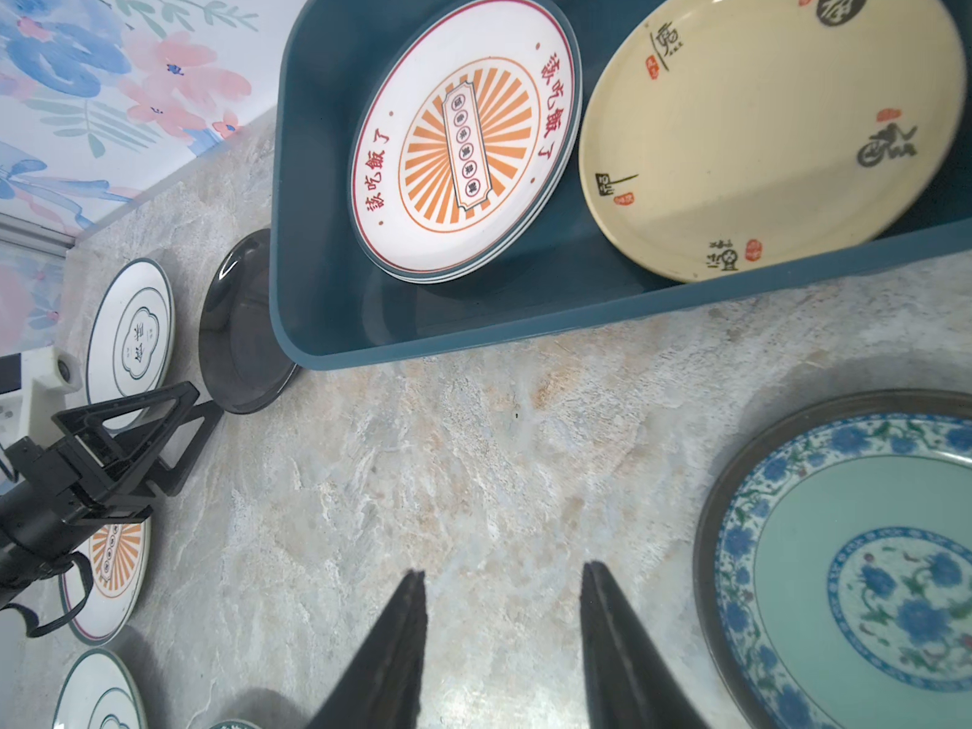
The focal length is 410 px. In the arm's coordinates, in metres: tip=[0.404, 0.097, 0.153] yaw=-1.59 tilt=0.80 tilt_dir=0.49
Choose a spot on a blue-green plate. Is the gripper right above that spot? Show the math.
Blue-green plate: at (918, 579)
Spot straight below the gripper: (620, 517)
Offset right in the picture ≈ 0.115 m
Offset up in the picture ≈ -0.014 m
Picture right, in the arm's axes = (cos(yaw), sin(yaw)) = (cos(-1.59), sin(-1.59)) = (-0.019, -1.000)
Picture up, in the arm's axes = (-sin(yaw), cos(yaw)) = (1.000, -0.019)
Move = offset right · picture right + offset up · picture up = 0.115 · (-0.019, -1.000) + (-0.014) · (1.000, -0.019) = (-0.016, -0.115) m
Target = tip + move = (0.404, 0.097) + (-0.016, -0.115) = (0.388, -0.018) m
Length of the move = √((-0.016)² + (-0.115)²) = 0.116 m
Lined up (within 0.02 m)? 0.116 ≥ 0.02, so no
